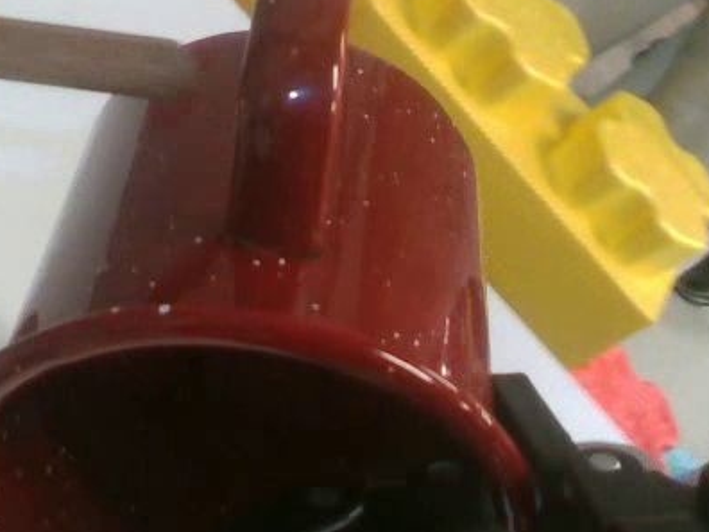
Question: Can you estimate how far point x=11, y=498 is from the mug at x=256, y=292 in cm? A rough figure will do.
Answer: 7 cm

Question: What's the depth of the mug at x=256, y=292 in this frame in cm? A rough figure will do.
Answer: 14 cm

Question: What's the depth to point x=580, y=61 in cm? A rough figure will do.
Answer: 77 cm

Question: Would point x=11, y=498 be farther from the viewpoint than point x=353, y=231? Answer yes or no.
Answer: yes

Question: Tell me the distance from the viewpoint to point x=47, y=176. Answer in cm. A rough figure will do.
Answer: 34 cm

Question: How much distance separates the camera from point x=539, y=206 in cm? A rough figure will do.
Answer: 74 cm

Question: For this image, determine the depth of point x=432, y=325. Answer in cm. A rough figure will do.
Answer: 15 cm

